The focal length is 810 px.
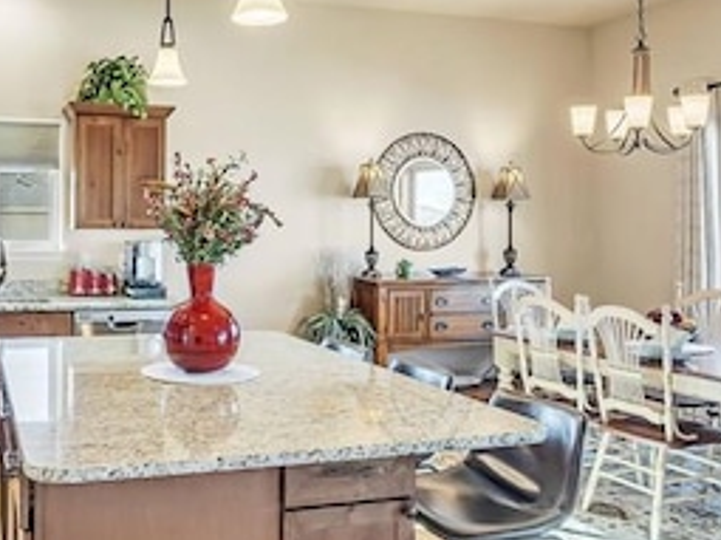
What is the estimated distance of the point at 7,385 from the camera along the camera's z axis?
2.36 m

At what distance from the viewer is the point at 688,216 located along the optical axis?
6.24 metres

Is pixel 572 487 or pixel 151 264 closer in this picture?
pixel 572 487

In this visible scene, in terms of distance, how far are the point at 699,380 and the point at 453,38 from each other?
373 centimetres

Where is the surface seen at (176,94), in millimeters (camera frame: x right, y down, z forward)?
(-1321, -1251, 5570)

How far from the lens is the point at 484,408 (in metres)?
2.44

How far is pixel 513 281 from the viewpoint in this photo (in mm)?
6234

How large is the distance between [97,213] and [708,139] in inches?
165

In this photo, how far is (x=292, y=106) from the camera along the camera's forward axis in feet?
19.6

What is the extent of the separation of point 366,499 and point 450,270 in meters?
4.32

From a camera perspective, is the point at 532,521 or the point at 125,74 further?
the point at 125,74

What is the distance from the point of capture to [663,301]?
6.73m

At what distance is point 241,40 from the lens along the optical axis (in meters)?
5.76

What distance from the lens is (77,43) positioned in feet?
17.0

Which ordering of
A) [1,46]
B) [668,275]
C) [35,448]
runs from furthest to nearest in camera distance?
1. [668,275]
2. [1,46]
3. [35,448]

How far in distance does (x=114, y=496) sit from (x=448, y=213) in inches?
198

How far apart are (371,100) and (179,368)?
404 cm

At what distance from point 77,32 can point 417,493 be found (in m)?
4.05

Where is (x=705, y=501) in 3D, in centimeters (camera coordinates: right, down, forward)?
(162, 113, 457)

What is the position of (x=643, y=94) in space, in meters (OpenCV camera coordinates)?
(1.31, -0.87, 4.36)

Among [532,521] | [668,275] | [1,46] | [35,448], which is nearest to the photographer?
[35,448]

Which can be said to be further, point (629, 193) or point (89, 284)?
point (629, 193)

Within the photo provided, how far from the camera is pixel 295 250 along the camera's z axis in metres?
6.05
